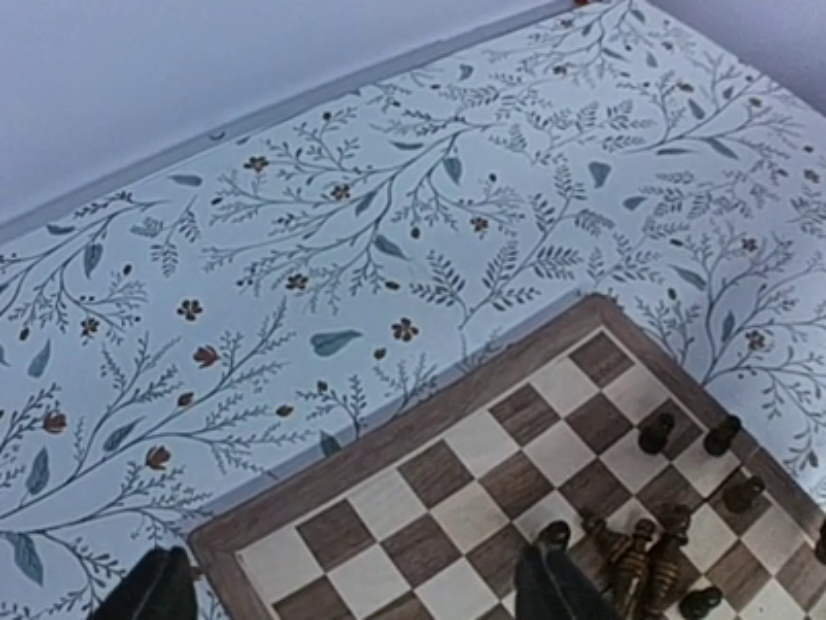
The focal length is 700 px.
Is the board at (361, 577) less than 31 cm from the gripper's fingertips?
1. No
2. Yes
-> 2
Is the small pawn at (654, 437) less than 23 cm from the gripper's fingertips?
1. Yes
2. No
-> 2
